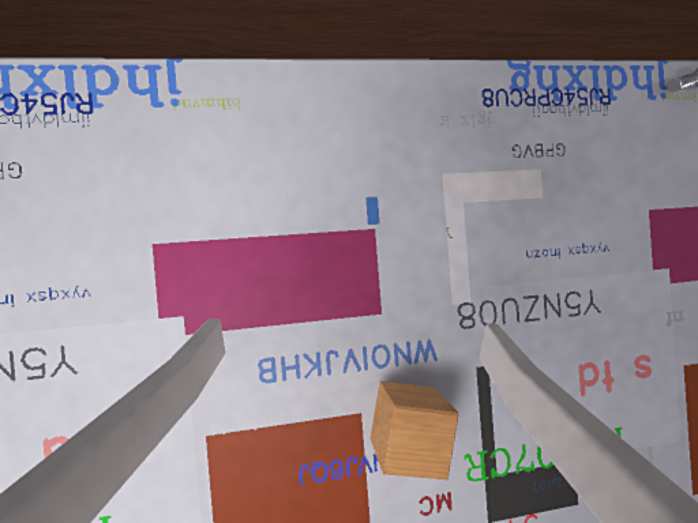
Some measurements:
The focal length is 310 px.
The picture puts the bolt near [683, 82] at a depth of 197 millimetres.
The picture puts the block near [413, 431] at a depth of 150 millimetres.
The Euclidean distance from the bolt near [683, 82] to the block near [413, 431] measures 268 millimetres.
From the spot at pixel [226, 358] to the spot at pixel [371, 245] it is 102 millimetres.
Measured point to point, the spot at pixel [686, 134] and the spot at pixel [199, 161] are 312 millimetres apart.
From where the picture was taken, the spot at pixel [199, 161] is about 169 millimetres away.
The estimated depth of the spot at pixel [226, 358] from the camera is 171 millimetres.
